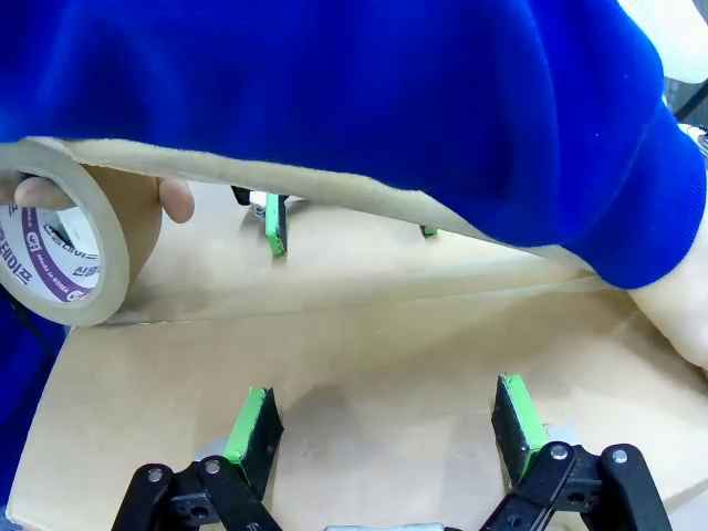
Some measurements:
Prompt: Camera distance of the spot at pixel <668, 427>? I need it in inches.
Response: 8.3

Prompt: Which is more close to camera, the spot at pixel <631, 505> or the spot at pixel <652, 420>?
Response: spot at pixel <631, 505>

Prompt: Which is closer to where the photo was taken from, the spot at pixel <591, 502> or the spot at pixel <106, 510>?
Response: spot at pixel <591, 502>

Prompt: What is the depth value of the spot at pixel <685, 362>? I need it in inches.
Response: 9.8

